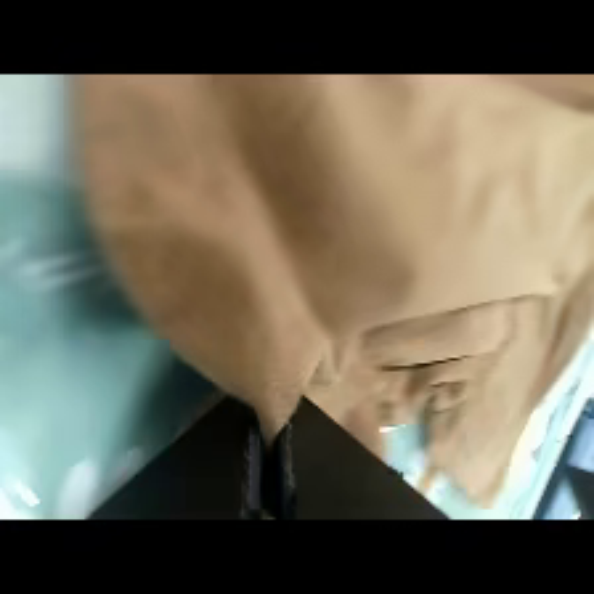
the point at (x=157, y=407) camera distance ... 0.212 metres
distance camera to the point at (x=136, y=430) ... 0.209 metres
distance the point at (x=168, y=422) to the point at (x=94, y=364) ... 0.044 metres
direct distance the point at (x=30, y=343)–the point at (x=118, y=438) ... 0.051 metres
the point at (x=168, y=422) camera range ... 0.219 metres
